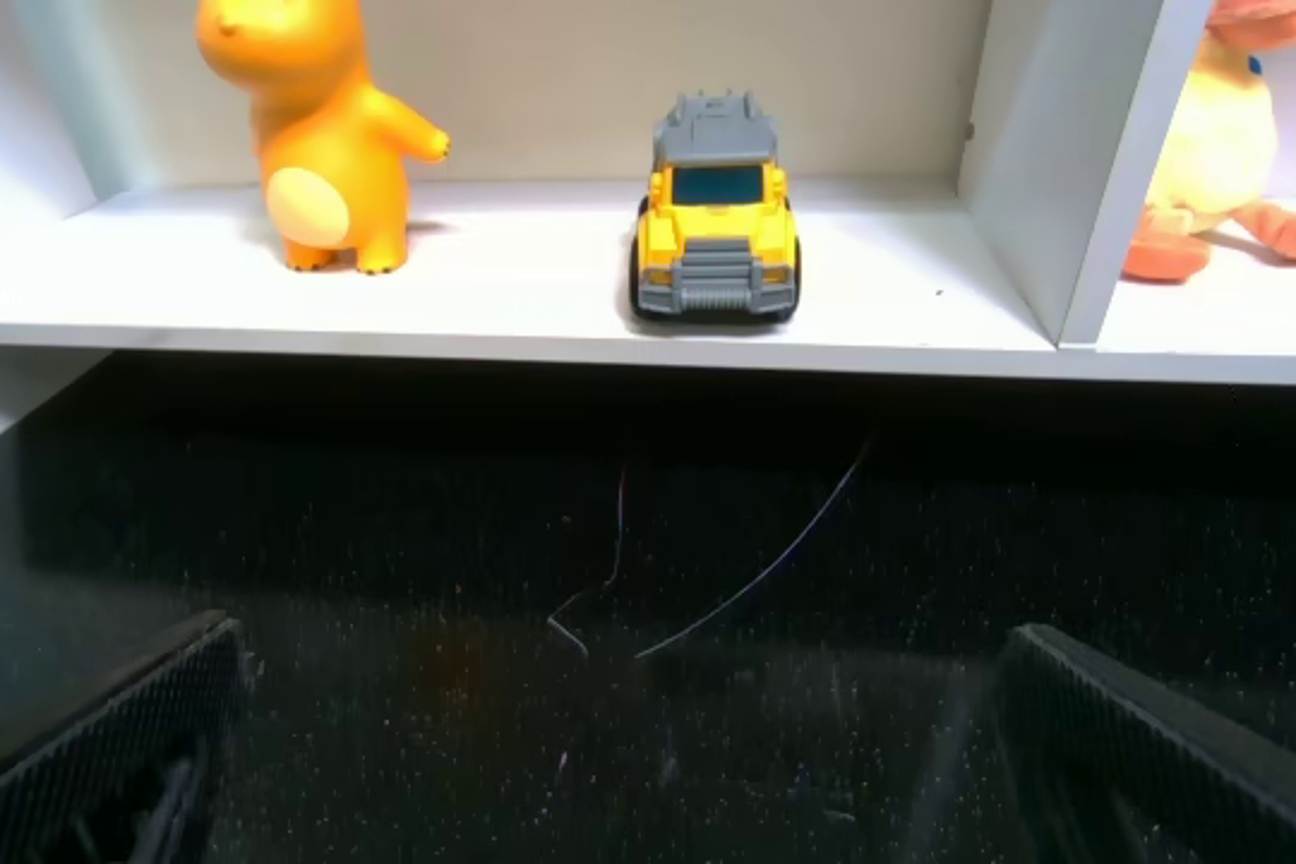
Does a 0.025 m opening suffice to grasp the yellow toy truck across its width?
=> No
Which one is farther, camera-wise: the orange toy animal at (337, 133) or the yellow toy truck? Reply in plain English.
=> The orange toy animal lies farther out.
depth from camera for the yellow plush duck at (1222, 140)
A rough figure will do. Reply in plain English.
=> 0.30 m, roughly.
